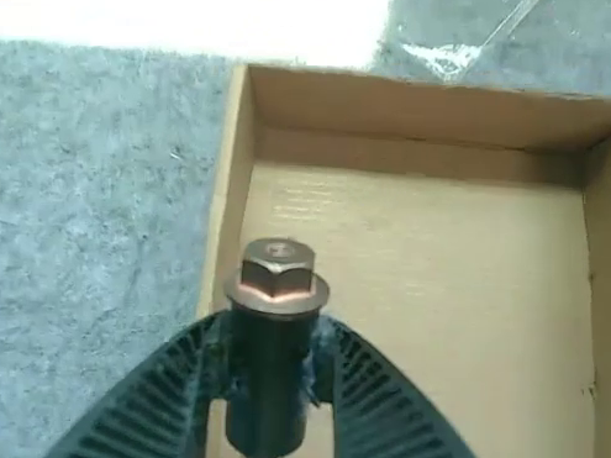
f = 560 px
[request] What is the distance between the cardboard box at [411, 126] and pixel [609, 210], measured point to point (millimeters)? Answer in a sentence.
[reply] In the real scene, the cardboard box at [411, 126] and pixel [609, 210] are separated by 81 millimeters, point to point.
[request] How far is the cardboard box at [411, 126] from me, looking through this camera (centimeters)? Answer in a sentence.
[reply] From the viewpoint of this photo, the cardboard box at [411, 126] is 22.3 centimeters away.
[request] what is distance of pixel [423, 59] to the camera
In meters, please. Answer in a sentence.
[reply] The depth of pixel [423, 59] is 0.249 meters.
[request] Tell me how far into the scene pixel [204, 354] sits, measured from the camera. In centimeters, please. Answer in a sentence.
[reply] Pixel [204, 354] has a depth from the camera of 10.9 centimeters.
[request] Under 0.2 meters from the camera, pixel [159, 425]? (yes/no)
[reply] Yes.
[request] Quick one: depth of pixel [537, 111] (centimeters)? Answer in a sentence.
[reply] The range from the camera to pixel [537, 111] is 20.4 centimeters.
